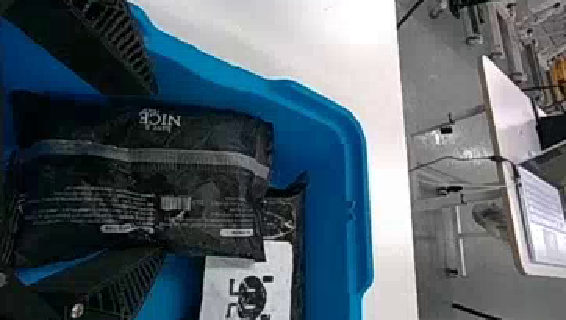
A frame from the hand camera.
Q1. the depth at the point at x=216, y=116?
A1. 19.4 cm.

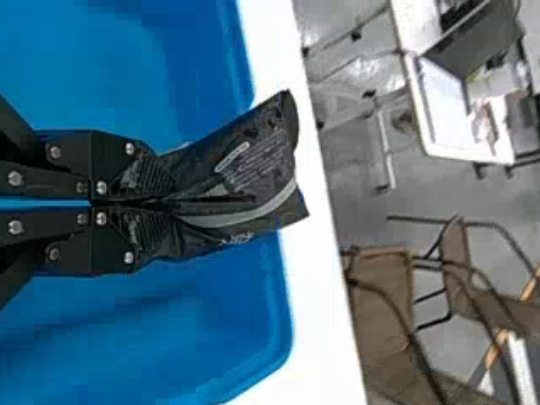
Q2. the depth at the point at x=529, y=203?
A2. 554.8 cm.

